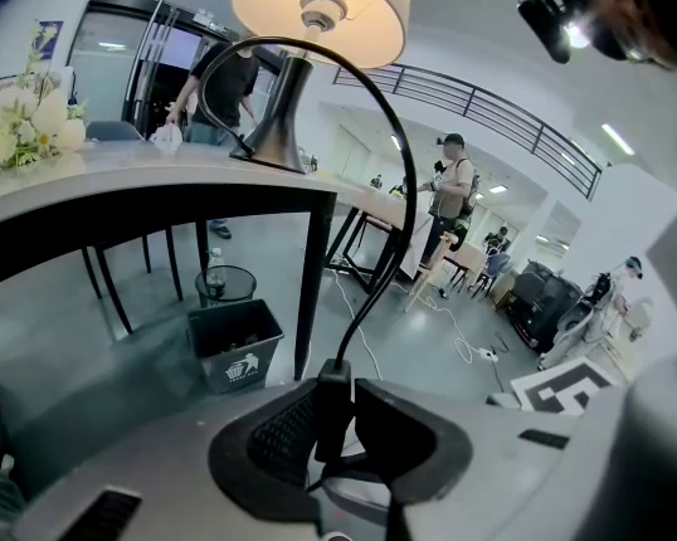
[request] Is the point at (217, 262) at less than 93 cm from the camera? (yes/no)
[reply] yes
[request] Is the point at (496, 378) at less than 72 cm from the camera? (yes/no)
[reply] no
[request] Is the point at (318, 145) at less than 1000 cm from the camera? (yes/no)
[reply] yes
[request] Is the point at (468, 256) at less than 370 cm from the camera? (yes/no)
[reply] yes
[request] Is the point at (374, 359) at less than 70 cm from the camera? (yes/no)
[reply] no
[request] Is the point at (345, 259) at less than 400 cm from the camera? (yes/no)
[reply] yes
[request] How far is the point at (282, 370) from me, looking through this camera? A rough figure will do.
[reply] 71 cm
